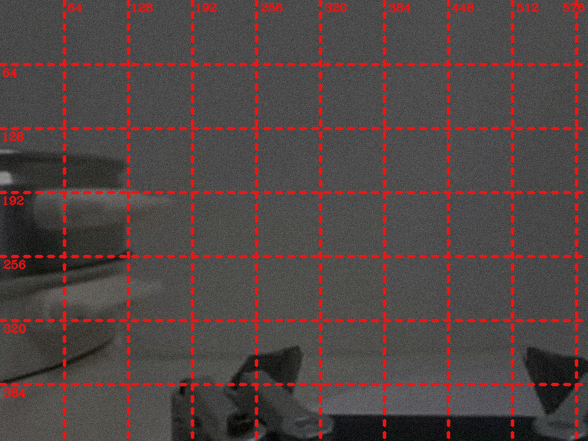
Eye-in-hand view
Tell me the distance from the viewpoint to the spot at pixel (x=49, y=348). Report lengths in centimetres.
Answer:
It's roughly 38.9 centimetres from the lens.
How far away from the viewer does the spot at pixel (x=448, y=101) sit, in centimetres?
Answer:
The spot at pixel (x=448, y=101) sits about 66.0 centimetres away.
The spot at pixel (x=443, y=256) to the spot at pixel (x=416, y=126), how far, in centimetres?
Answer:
About 15.4 centimetres apart.
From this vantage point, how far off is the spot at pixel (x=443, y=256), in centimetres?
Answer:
It's 67.4 centimetres away.
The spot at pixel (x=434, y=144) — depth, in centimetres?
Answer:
Looks like 66.7 centimetres.
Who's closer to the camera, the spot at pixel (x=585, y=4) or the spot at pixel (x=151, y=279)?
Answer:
The spot at pixel (x=585, y=4) is in front.
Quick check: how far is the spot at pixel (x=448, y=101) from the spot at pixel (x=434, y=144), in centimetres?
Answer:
Looks like 5.2 centimetres.
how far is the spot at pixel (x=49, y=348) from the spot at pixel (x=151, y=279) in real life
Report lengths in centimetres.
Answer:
Close to 35.5 centimetres.
